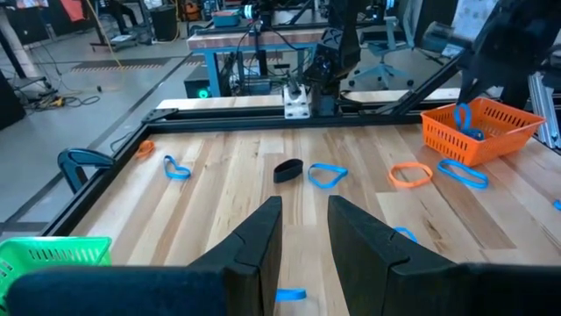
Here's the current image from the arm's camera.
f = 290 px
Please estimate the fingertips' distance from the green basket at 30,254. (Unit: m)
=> 0.329 m
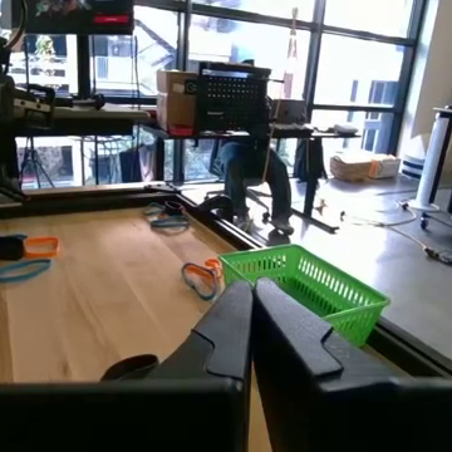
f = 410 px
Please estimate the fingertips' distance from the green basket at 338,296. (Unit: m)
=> 0.353 m
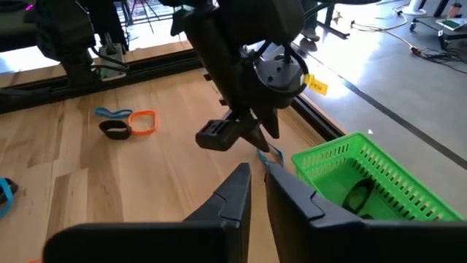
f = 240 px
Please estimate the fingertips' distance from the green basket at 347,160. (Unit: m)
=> 0.271 m
